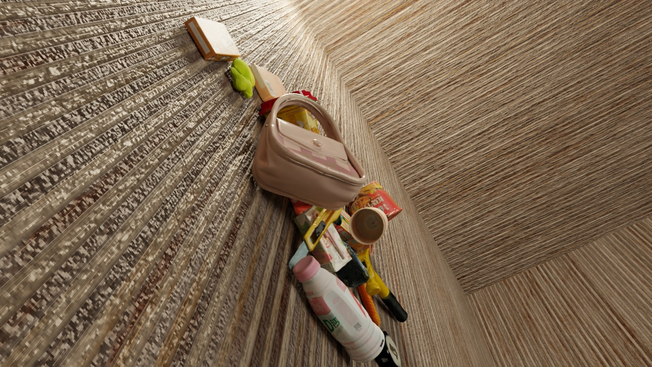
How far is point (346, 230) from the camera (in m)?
1.111
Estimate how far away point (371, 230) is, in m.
1.070
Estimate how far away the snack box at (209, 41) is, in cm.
90.1
